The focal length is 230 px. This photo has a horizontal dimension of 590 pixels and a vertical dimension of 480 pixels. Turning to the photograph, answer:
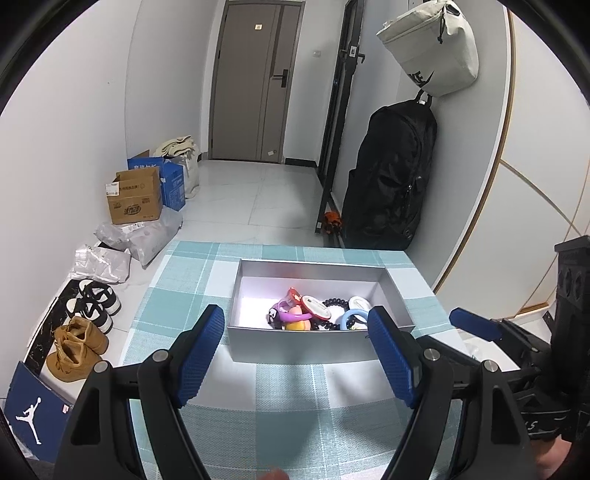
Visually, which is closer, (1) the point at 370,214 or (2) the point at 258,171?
(1) the point at 370,214

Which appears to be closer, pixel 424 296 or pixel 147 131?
pixel 424 296

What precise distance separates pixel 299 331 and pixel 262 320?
0.302ft

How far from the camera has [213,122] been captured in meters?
2.104

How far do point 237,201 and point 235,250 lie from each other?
48.74 inches

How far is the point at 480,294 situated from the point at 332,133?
185.3 centimetres

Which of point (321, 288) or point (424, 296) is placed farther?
point (424, 296)

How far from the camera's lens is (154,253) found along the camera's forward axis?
901 mm

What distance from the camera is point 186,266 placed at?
0.320 metres

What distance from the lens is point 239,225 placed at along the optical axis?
1.267 meters

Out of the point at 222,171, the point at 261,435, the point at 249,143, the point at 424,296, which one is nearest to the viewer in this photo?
the point at 261,435

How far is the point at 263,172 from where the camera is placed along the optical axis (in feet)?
6.883

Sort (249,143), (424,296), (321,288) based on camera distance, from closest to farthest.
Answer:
(321,288) → (424,296) → (249,143)

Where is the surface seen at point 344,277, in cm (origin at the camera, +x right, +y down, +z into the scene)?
(6.3, 3.3, 27.9)

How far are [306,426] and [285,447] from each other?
0.030 meters

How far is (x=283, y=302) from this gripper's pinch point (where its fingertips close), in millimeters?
146

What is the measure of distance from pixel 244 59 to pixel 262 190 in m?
1.553

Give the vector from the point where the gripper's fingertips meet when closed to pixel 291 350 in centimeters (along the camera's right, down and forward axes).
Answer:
(-0.2, 5.9, 7.0)

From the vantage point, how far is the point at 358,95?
1.036 meters

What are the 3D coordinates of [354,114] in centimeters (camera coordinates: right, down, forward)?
(34.8, -79.2, 111.0)

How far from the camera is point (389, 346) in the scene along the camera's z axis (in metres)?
0.082

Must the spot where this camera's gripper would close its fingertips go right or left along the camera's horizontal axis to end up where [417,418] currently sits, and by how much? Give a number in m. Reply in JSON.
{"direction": "right", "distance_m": 0.034}

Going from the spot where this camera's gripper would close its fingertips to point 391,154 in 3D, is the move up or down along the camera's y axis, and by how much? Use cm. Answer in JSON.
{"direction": "up", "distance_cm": 26.4}

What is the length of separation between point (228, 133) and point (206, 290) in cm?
242.3

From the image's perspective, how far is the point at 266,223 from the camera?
1.307 metres

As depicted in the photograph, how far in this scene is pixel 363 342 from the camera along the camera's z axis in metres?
0.201

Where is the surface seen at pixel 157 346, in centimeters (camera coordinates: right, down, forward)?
(-15.2, 10.5, 20.3)
